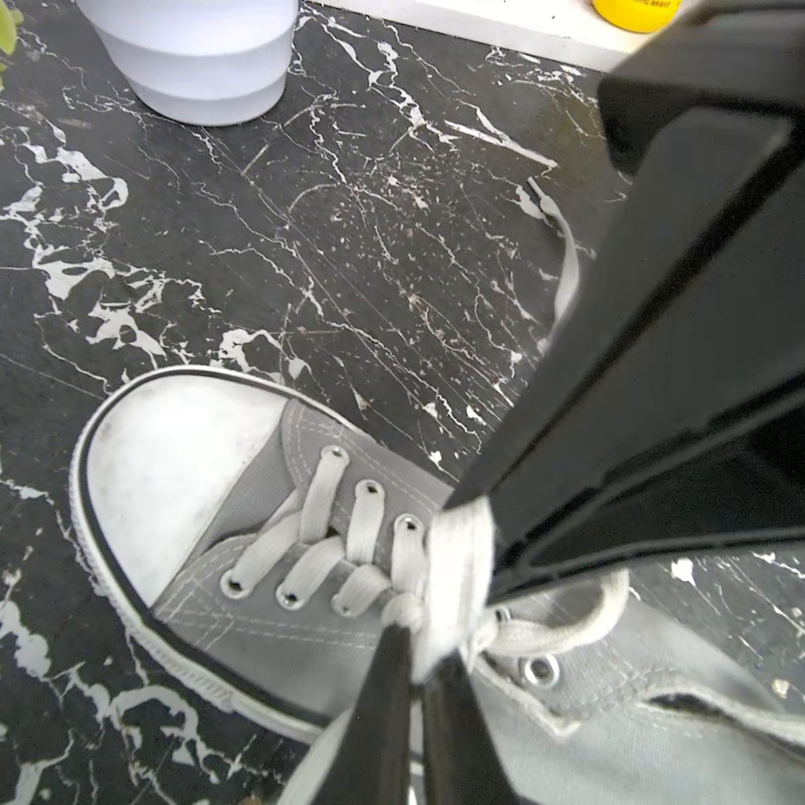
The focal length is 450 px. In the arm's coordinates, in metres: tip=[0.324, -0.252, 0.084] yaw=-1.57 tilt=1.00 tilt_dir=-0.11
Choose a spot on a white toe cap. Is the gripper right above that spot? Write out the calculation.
White toe cap: pixel (182, 434)
Going straight down, the gripper lands at: (385, 654)
Error right in the picture ≈ -0.070 m
Error up in the picture ≈ 0.056 m
Picture right, in the arm's axes = (cos(yaw), sin(yaw)) = (cos(-1.57), sin(-1.57)) = (0.001, -1.000)
Picture up, in the arm's axes = (-sin(yaw), cos(yaw)) = (1.000, 0.001)
Move = error right * picture right + error up * picture up = -0.070 * (0.001, -1.000) + 0.056 * (1.000, 0.001) = (0.056, 0.070) m
New position = tip + move = (0.324, -0.252) + (0.056, 0.070) = (0.380, -0.182) m
Distance to move = sqrt(0.056^2 + 0.070^2) = 0.090 m
Lined up (within 0.02 m)? 0.090 >= 0.02, so no
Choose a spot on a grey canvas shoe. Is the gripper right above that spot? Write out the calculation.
Grey canvas shoe: pixel (253, 521)
Going straight down, the gripper lands at: (385, 654)
Error right in the picture ≈ -0.044 m
Error up in the picture ≈ 0.032 m
Picture right, in the arm's axes = (cos(yaw), sin(yaw)) = (cos(-1.57), sin(-1.57)) = (0.001, -1.000)
Picture up, in the arm's axes = (-sin(yaw), cos(yaw)) = (1.000, 0.001)
Move = error right * picture right + error up * picture up = -0.044 * (0.001, -1.000) + 0.032 * (1.000, 0.001) = (0.032, 0.044) m
New position = tip + move = (0.324, -0.252) + (0.032, 0.044) = (0.356, -0.208) m
Distance to move = sqrt(0.032^2 + 0.044^2) = 0.054 m
Lined up (within 0.02 m)? 0.054 >= 0.02, so no
